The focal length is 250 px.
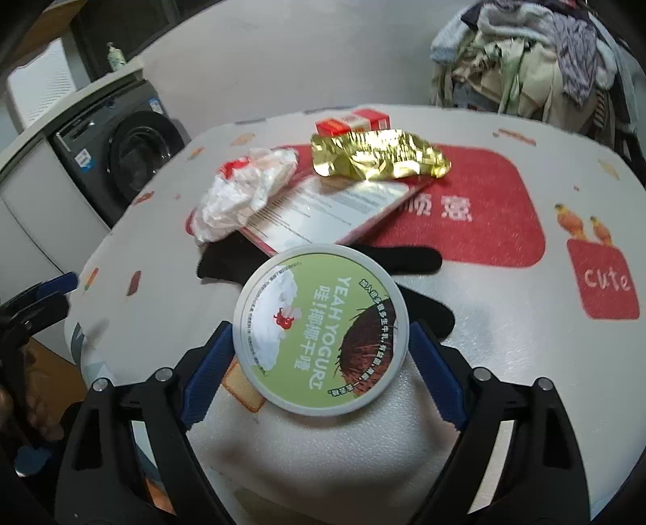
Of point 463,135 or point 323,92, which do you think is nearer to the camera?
point 463,135

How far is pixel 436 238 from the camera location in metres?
0.173

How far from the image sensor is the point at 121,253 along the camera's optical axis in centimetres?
28.4

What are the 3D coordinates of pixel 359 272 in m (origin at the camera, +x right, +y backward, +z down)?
(0.016, -0.112, 0.006)

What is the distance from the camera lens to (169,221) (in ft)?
0.951

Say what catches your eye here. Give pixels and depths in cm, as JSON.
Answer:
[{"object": "yogurt tub", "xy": [320, 337], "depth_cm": 10.6}, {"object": "black glove", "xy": [420, 263], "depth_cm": 15.8}]

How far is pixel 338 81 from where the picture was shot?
33.80 inches

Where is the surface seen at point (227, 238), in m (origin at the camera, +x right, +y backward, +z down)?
(-0.077, -0.190, -0.017)

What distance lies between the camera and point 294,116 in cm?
43.0

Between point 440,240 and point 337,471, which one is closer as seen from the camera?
point 337,471

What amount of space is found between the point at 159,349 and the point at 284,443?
0.440 feet

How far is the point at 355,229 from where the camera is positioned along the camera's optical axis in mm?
169

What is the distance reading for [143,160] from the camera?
88.8cm

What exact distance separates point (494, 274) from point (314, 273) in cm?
12.4

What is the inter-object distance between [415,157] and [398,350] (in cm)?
17.9

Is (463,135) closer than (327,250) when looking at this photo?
No

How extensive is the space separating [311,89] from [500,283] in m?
1.082

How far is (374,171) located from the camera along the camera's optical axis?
0.209 metres
